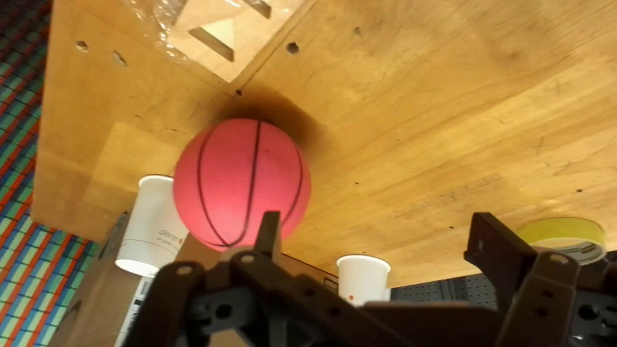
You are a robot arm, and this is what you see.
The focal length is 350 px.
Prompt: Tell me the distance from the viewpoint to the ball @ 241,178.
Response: 10 in from the camera.

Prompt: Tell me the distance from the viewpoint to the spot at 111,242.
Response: 21 in from the camera.

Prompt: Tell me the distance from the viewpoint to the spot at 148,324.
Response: 3 in from the camera.

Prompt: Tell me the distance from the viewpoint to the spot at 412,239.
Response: 19 in from the camera.

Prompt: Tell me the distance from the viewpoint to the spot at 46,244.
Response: 35 in from the camera.

